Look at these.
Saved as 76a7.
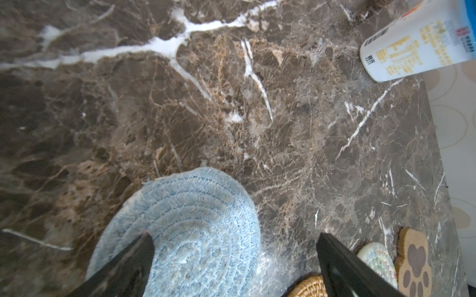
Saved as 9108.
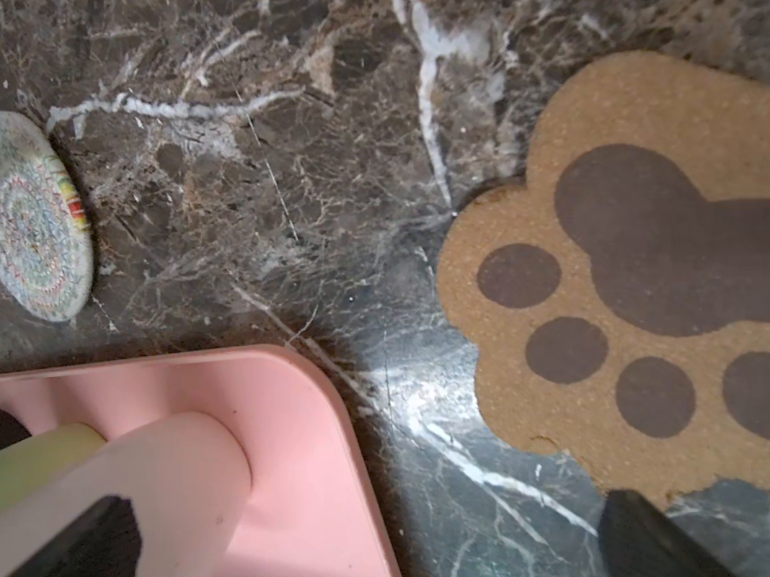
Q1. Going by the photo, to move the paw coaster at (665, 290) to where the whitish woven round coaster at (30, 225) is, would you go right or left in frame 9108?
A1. left

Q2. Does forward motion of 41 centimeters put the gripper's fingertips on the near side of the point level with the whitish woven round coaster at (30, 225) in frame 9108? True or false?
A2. false

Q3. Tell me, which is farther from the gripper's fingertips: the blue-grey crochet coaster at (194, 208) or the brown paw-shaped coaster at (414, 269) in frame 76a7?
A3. the brown paw-shaped coaster

